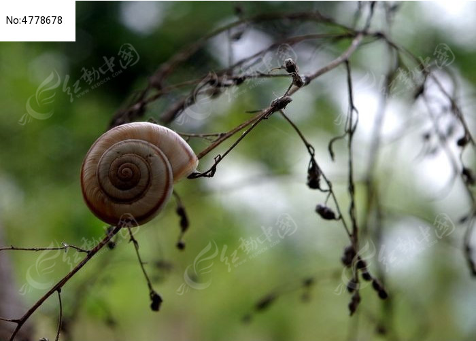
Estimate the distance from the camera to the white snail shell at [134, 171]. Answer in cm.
11.4
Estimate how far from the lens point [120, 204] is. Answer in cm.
11.4
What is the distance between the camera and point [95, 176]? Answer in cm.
11.5
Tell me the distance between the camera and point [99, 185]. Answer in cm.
11.5
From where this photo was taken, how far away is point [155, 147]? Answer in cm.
11.5
